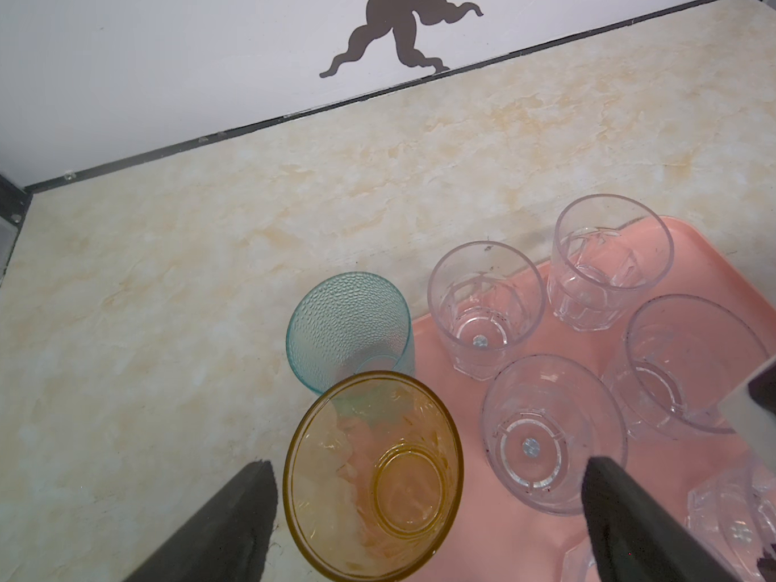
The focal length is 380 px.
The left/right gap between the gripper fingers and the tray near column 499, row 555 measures 5.4 cm right.
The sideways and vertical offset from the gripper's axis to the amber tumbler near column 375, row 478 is 3.6 cm left and 18.1 cm down.
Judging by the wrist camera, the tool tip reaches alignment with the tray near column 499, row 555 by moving down.
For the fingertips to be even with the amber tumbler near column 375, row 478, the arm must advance 13.2 cm.
